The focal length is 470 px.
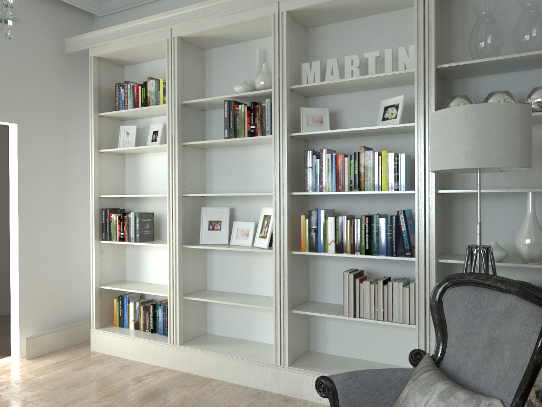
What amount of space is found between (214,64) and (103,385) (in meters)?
2.67

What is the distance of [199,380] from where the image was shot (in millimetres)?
3493

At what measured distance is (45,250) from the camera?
4.23 metres

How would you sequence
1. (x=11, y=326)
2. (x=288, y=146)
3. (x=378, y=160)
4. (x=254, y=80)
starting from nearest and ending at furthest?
(x=378, y=160), (x=288, y=146), (x=254, y=80), (x=11, y=326)

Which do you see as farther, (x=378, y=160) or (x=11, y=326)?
(x=11, y=326)

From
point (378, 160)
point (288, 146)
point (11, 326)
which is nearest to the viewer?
point (378, 160)

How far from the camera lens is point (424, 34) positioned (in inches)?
109

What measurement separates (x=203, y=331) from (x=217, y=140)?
1640 millimetres

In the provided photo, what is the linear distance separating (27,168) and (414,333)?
3.43 meters

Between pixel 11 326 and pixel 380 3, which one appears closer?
pixel 380 3

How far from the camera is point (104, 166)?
4.31m

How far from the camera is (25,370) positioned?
12.2 ft

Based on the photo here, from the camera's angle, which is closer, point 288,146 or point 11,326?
point 288,146

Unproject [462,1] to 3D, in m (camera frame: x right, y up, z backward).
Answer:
(1.22, 1.29, -3.00)

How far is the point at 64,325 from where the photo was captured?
4402 mm

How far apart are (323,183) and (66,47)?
9.21 ft

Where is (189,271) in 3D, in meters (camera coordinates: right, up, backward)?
(-0.67, -0.55, -3.85)

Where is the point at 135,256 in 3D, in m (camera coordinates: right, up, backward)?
(-1.28, -0.50, -4.46)

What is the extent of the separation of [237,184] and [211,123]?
23.2 inches

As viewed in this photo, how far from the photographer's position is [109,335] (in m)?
4.09

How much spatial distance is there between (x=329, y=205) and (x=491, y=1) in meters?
1.64

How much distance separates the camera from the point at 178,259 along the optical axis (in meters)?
3.70

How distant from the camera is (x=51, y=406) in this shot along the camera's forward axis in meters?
3.07
